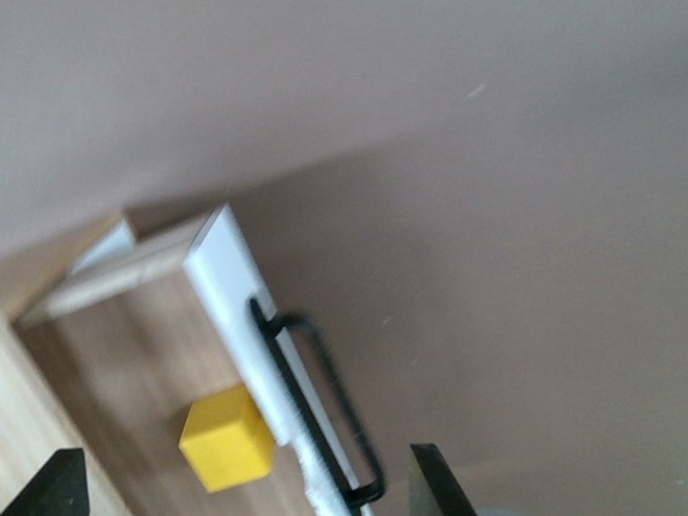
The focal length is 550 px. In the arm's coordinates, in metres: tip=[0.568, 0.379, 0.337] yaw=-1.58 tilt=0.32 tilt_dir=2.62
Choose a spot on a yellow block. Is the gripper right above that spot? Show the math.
Yellow block: at (226, 444)
Going straight down, the gripper lands at: (331, 172)
Offset right in the picture ≈ -0.056 m
Offset up in the picture ≈ -0.149 m
Picture right, in the arm's axes = (cos(yaw), sin(yaw)) = (cos(-1.58), sin(-1.58)) = (-0.009, -1.000)
Picture up, in the arm's axes = (-sin(yaw), cos(yaw)) = (1.000, -0.009)
Move = offset right · picture right + offset up · picture up = -0.056 · (-0.009, -1.000) + (-0.149) · (1.000, -0.009) = (-0.148, 0.057) m
New position = tip + move = (0.568, 0.379) + (-0.148, 0.057) = (0.420, 0.436) m
Distance to move = √((-0.148)² + 0.057²) = 0.159 m
Lined up (within 0.02 m)? 0.159 ≥ 0.02, so no
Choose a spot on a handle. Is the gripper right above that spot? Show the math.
Handle: at (304, 324)
Going straight down, the gripper lands at: (331, 172)
Offset right in the picture ≈ -0.005 m
Offset up in the picture ≈ -0.066 m
Picture right, in the arm's axes = (cos(yaw), sin(yaw)) = (cos(-1.58), sin(-1.58)) = (-0.009, -1.000)
Picture up, in the arm's axes = (-sin(yaw), cos(yaw)) = (1.000, -0.009)
Move = offset right · picture right + offset up · picture up = -0.005 · (-0.009, -1.000) + (-0.066) · (1.000, -0.009) = (-0.066, 0.006) m
New position = tip + move = (0.568, 0.379) + (-0.066, 0.006) = (0.502, 0.385) m
Distance to move = √((-0.066)² + 0.006²) = 0.066 m
Lined up (within 0.02 m)? 0.066 ≥ 0.02, so no
